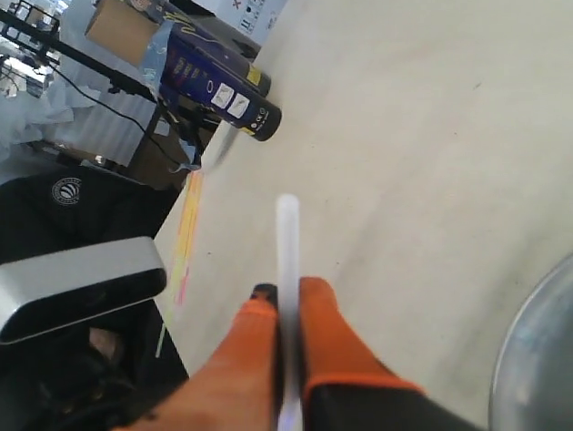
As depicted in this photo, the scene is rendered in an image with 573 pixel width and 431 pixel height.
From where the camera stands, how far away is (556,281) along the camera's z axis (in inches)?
12.53

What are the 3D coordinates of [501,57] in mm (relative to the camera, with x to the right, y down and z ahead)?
(205, -150, 426)

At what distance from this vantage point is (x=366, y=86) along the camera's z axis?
1.814 feet

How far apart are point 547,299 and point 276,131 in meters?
0.446

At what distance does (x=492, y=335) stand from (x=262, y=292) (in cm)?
28.4

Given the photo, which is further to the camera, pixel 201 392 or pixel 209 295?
pixel 209 295

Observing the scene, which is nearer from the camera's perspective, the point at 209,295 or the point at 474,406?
the point at 474,406

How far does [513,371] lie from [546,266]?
3.15 inches

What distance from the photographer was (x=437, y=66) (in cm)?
47.9

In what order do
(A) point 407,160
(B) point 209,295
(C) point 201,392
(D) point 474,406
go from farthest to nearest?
(B) point 209,295
(A) point 407,160
(D) point 474,406
(C) point 201,392

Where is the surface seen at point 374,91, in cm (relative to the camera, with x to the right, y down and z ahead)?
(10.7, -15.0, 53.9)

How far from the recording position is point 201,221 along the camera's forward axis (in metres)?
0.734

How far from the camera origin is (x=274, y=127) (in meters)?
0.676

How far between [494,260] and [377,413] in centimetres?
32.8

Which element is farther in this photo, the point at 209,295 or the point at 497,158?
the point at 209,295

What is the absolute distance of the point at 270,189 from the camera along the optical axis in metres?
0.622

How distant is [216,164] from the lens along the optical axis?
30.42 inches

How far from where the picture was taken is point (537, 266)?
33.4 cm

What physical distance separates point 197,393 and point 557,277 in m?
0.322

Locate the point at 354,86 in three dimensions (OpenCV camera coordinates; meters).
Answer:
(0.087, -0.166, 0.571)

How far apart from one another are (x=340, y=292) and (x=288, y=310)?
0.365m

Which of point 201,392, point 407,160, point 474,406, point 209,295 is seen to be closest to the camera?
point 201,392

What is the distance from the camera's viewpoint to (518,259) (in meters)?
0.345
